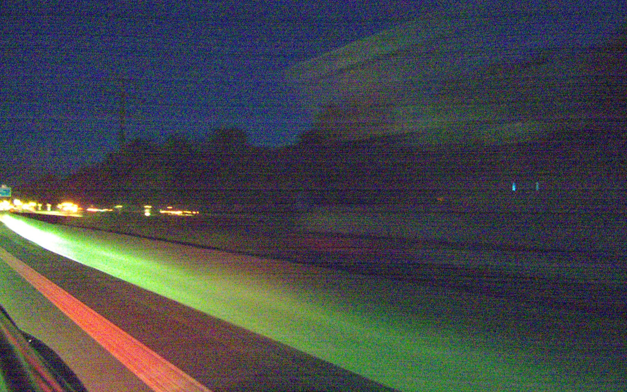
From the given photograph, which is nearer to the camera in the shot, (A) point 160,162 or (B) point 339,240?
(B) point 339,240

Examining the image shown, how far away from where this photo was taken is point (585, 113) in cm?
2217

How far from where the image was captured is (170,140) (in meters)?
58.5

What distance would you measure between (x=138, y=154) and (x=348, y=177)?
5438cm

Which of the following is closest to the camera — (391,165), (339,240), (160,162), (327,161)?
(339,240)

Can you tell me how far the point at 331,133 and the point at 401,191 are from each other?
15.0 meters

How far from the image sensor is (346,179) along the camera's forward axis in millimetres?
30599

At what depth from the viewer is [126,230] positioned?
752cm

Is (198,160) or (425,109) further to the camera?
(198,160)

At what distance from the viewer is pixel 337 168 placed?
33.1 metres

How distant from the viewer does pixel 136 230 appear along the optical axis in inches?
310

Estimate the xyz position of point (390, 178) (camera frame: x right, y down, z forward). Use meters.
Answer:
(6.79, -1.35, 27.00)

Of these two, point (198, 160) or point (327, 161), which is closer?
point (327, 161)

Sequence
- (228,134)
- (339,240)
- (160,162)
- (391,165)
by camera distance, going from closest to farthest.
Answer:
(339,240) < (391,165) < (228,134) < (160,162)

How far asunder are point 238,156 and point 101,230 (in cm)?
4273

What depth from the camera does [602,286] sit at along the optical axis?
2331mm

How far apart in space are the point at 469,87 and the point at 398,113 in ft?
2.55

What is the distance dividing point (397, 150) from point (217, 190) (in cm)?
2649

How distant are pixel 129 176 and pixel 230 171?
111 feet

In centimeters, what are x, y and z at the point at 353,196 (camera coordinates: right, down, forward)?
(387, 13, 2817)

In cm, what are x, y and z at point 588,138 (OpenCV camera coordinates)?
(1876, -366, 2186)

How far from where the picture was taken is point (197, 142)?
60017 millimetres

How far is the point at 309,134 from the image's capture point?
4456 centimetres
